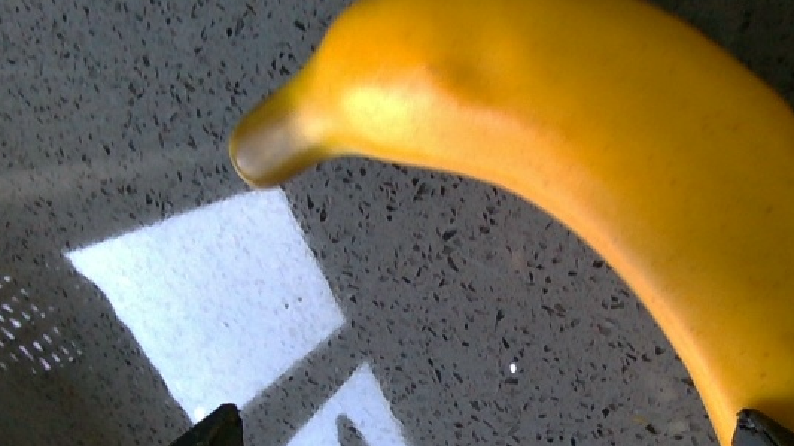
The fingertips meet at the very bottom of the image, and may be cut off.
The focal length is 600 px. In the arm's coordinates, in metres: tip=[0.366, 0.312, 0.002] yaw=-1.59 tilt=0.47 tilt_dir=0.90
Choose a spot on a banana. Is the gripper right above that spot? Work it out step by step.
Banana: at (544, 84)
Spot straight below the gripper: (549, 337)
Error right in the picture ≈ 0.006 m
Error up in the picture ≈ 0.055 m
Picture right, in the arm's axes = (cos(yaw), sin(yaw)) = (cos(-1.59), sin(-1.59)) = (-0.019, -1.000)
Picture up, in the arm's axes = (-sin(yaw), cos(yaw)) = (1.000, -0.019)
Move = error right · picture right + error up · picture up = 0.006 · (-0.019, -1.000) + 0.055 · (1.000, -0.019) = (0.055, -0.007) m
Target = tip + move = (0.366, 0.312) + (0.055, -0.007) = (0.421, 0.305) m
Length of the move = √(0.055² + (-0.007)²) = 0.055 m
Lined up (within 0.02 m)? 0.055 ≥ 0.02, so no
